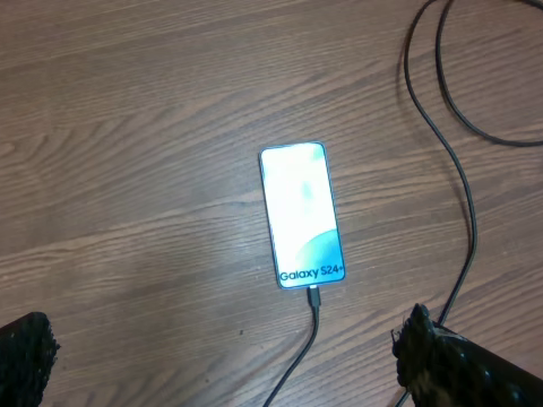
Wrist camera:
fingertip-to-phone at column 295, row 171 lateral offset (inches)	right: 2.8
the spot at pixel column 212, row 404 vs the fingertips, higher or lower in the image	lower
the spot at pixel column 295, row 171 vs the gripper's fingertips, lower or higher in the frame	higher
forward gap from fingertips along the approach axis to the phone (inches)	12.5
